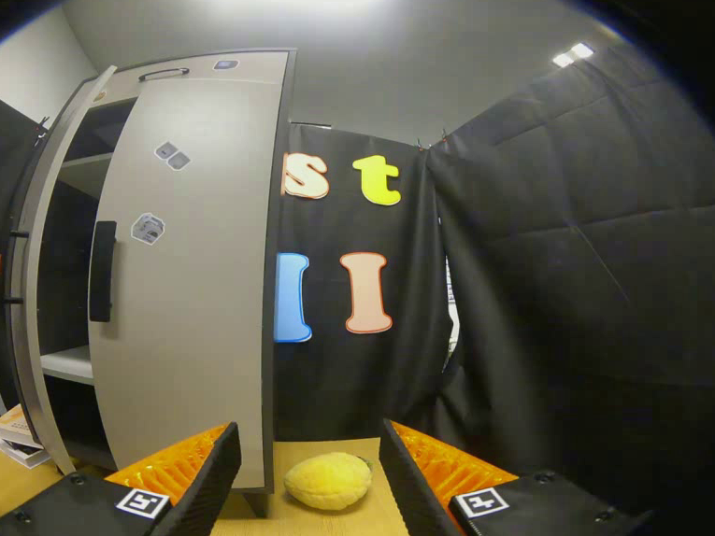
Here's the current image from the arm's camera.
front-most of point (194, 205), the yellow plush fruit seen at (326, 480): point (194, 205)
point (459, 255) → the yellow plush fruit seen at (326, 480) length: 86.4 cm
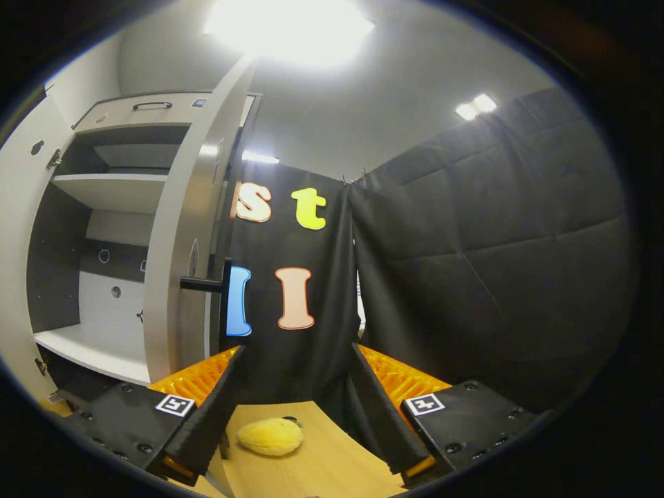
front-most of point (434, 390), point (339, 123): point (434, 390)
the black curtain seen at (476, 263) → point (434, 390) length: 62.2 cm
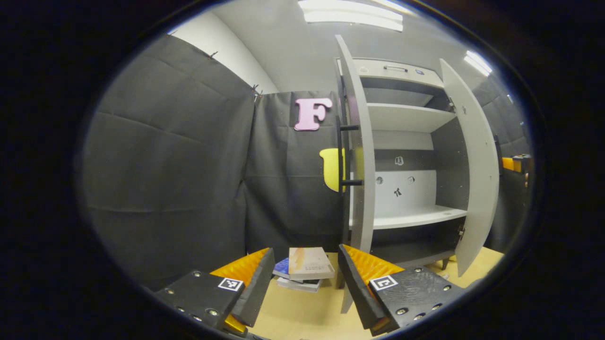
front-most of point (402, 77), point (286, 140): point (402, 77)
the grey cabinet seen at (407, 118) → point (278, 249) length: 113.8 cm
